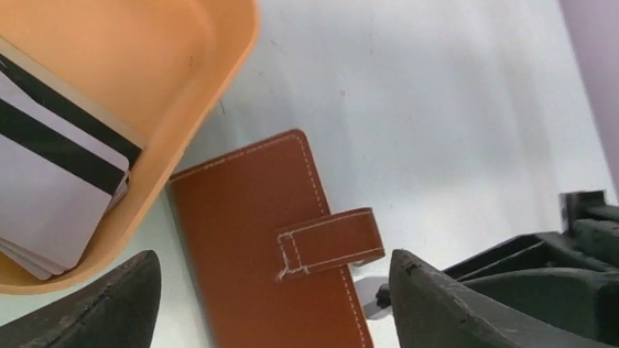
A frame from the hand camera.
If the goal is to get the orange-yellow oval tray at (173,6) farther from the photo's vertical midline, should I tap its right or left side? right
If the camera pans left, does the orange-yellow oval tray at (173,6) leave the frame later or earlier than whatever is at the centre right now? later
